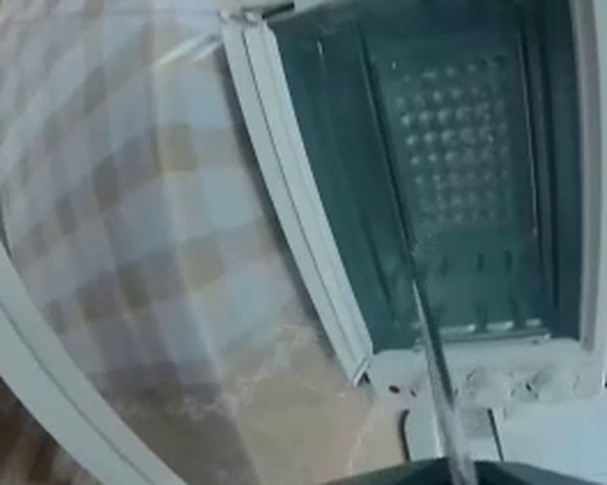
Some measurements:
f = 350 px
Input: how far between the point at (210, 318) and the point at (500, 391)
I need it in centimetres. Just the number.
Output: 26.3
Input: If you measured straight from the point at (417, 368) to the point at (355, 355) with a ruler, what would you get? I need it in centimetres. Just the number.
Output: 6.5
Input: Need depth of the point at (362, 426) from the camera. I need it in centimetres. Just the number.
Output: 40.5
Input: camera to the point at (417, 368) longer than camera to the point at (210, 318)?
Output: Yes.
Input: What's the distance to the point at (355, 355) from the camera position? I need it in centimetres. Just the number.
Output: 34.0
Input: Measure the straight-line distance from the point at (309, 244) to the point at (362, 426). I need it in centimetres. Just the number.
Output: 25.6
